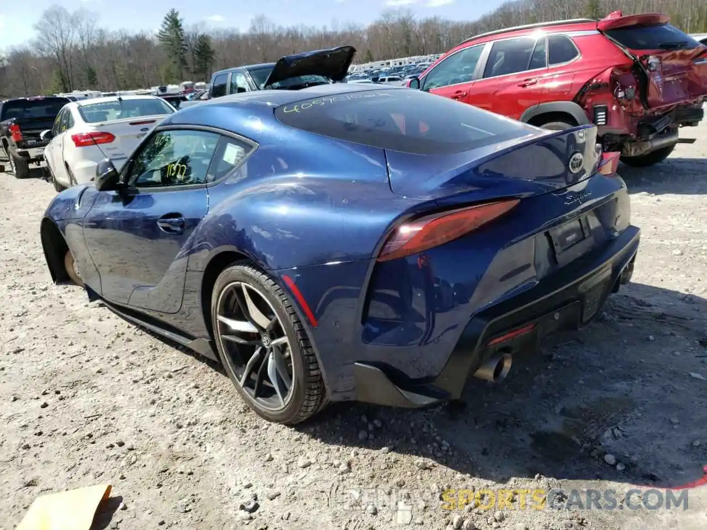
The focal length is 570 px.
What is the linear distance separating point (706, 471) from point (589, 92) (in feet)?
16.8

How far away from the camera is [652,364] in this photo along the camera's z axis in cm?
305

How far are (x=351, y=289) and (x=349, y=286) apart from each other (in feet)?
0.04

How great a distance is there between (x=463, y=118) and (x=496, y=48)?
5.09 meters

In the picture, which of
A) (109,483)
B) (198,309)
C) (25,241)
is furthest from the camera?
(25,241)

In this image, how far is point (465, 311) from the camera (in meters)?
2.14

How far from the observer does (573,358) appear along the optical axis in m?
3.18

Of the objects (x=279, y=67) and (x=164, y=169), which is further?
(x=279, y=67)

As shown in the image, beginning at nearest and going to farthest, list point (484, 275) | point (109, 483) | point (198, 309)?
point (484, 275) → point (109, 483) → point (198, 309)

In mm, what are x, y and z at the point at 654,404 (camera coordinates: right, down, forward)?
(1436, 668, 2707)

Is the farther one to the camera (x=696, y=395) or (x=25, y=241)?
(x=25, y=241)

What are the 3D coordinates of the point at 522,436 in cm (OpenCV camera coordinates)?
(77, 79, 259)

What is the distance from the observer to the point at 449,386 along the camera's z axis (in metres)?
2.24

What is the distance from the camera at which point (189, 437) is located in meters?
2.87

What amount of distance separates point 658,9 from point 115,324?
95.2 meters

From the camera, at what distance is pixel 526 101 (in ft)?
22.9

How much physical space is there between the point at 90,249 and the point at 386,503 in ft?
9.32

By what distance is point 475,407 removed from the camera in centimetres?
283

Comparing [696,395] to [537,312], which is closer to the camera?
[537,312]

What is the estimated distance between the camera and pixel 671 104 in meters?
6.35

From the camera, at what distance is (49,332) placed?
4.29 meters

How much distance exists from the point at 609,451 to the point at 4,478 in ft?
9.06

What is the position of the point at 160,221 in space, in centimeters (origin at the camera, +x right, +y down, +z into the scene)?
(-108, -24, 317)
